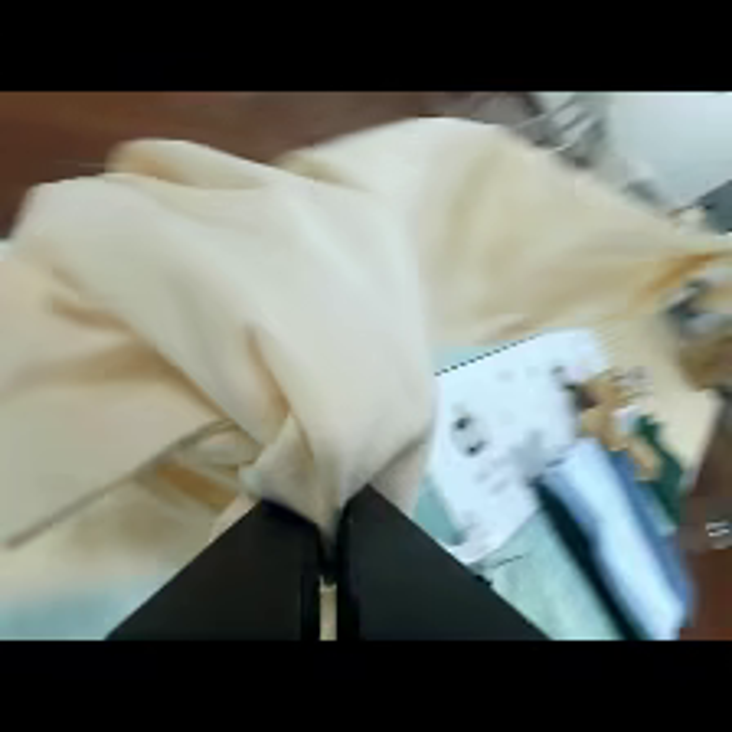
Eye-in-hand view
1. Is it the surface at (282, 145) or the surface at (135, 122) that's farther from the camera? Answer in a sentence.
The surface at (282, 145) is further.
2. How much distance separates the camera from the surface at (171, 135) (centimetres)? Answer in a sentence.
It's 90.9 cm away.
3. how far is it the surface at (282, 145) to the surface at (171, 135)
[centimetres] Tell me briefly.
About 21.8 cm apart.
